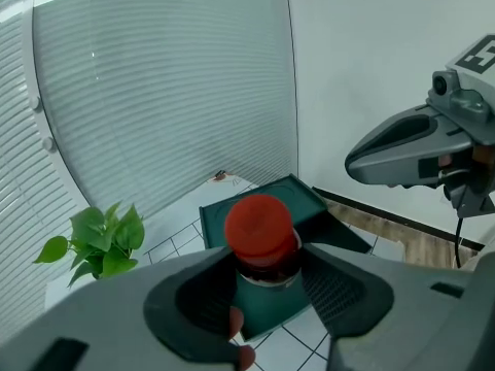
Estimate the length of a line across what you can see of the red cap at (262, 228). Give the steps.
Physical size ≈ 2.9 cm
Endpoints: (234, 250), (287, 210)
Apparent size = sqrt((287 - 234)^2 + (250 - 210)^2) = 66 px
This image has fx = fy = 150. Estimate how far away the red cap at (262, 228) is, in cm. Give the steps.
Depth = focal length * physical size / apparent size = 150 * 2.9 / 66 = 6.6 cm
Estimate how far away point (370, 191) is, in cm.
102.2
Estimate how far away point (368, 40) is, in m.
0.566
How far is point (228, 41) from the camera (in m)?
0.501
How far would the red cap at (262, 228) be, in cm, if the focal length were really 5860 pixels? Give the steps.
Depth = focal length * physical size / apparent size = 5860 * 2.9 / 66 = 257.5 cm
